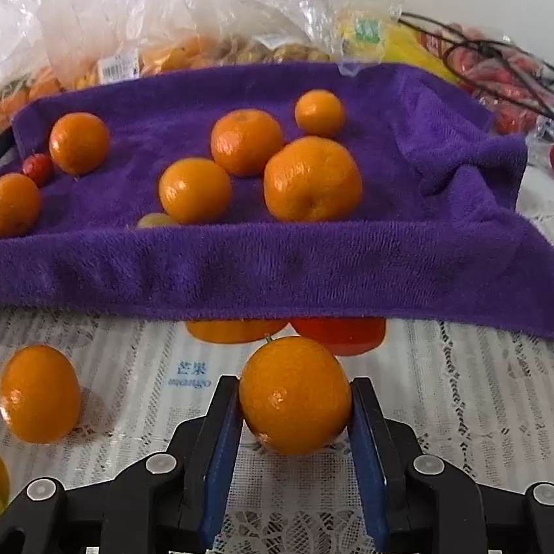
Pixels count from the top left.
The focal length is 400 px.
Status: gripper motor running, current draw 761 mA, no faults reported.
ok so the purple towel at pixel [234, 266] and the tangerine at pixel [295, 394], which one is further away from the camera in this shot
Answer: the purple towel
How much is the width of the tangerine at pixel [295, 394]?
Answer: ~1.2 in
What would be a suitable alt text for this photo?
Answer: A robot gripper holds a citrus fruit above a patterned tablecloth, with more fruit resting on a towel behind it.
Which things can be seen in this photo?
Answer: In view are several orange citrus fruits, a towel, a patterned tablecloth, clear plastic bags, a dark cable and a two-fingered gripper.
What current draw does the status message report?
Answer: 761 mA
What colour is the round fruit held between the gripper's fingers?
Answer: The fruit between the gripper's fingers is orange.
